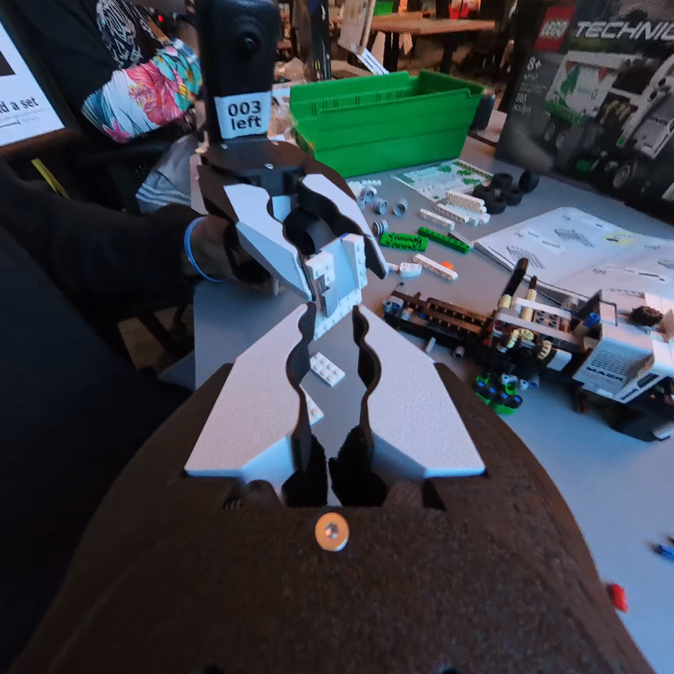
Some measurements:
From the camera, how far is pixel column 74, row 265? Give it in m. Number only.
0.308
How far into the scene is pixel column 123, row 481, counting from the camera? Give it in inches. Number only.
2.4
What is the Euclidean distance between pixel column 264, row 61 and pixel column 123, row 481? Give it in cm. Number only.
23.5
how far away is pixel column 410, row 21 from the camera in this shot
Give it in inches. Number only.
109.8
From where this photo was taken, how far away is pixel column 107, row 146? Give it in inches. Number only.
30.1
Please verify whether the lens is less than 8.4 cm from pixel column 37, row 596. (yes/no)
No.
